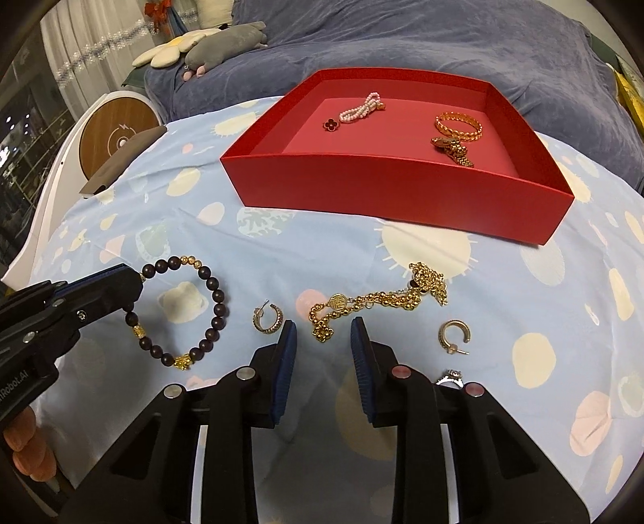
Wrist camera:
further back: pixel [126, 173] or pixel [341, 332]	Pixel [126, 173].
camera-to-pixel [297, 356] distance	0.12 m.
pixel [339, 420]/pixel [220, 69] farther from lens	Pixel [220, 69].
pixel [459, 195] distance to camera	0.12 m.
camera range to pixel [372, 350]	0.09 m.
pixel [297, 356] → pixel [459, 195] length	0.13 m.
